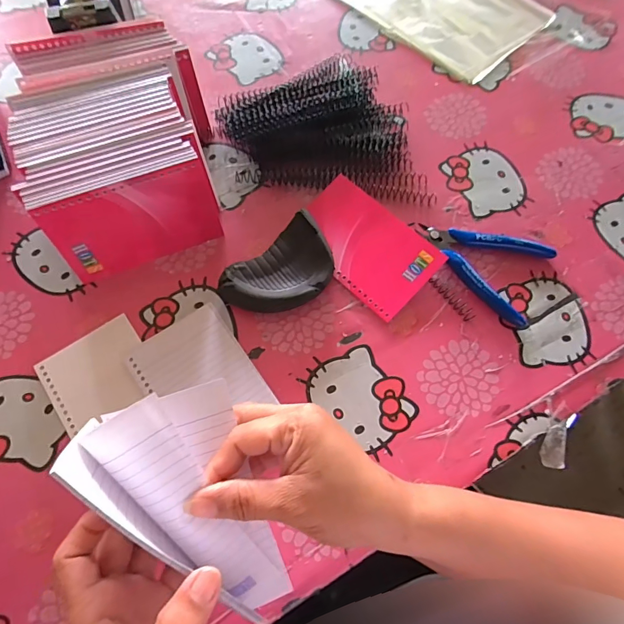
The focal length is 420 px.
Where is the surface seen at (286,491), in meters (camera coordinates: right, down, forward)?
(-0.013, 0.092, 0.213)

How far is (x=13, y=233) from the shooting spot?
38.2 cm

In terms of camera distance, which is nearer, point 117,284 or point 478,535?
point 478,535

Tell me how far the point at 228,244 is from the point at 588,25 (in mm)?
515

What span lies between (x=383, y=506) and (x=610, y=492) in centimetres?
120.4

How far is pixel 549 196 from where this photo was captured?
412mm

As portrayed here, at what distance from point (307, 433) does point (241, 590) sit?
0.317ft

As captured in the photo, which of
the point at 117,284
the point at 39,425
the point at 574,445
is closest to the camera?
the point at 39,425

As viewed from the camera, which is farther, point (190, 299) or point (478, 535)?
point (190, 299)

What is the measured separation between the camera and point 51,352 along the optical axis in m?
0.344

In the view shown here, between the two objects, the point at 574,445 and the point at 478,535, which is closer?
the point at 478,535

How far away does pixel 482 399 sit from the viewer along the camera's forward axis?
0.339 metres

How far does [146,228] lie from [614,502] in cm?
130.2

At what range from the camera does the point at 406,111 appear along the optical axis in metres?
0.434

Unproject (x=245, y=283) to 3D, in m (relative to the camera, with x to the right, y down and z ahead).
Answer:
(-0.056, -0.025, 0.355)

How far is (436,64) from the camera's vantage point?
479 millimetres

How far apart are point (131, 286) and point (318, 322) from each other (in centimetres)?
16.9

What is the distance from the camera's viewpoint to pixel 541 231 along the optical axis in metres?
0.395

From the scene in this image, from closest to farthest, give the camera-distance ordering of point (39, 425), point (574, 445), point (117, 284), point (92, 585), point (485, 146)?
point (92, 585), point (39, 425), point (117, 284), point (485, 146), point (574, 445)

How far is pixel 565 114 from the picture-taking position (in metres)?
0.454

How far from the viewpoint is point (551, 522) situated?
257 mm

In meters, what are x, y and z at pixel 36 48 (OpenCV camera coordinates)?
(-0.242, -0.231, 0.365)

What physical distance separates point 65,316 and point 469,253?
0.363 meters
